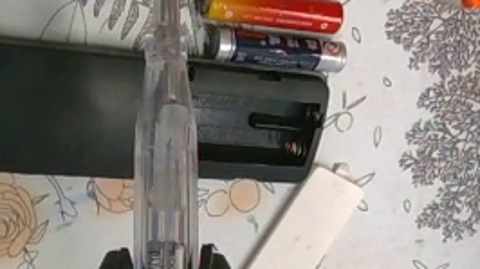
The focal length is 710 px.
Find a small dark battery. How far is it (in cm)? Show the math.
Location: (228, 46)
Endpoints: (206, 42), (346, 59)
Size in pixels = √((346 − 206)² + (59 − 42)²) = 141 px
True size ≈ 4.4 cm
Depth = focal length × true size ÷ size in pixels = 710 × 4.4 ÷ 141 = 22.2 cm
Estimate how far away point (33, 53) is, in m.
0.192
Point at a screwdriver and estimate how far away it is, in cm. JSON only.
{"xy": [175, 185], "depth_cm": 13.0}
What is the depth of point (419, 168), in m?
0.256
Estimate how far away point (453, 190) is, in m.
0.264
